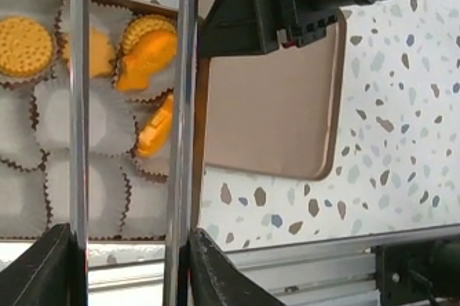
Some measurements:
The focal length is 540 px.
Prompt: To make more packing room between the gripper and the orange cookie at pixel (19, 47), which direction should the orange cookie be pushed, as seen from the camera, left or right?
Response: left

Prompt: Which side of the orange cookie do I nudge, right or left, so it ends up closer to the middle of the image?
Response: left

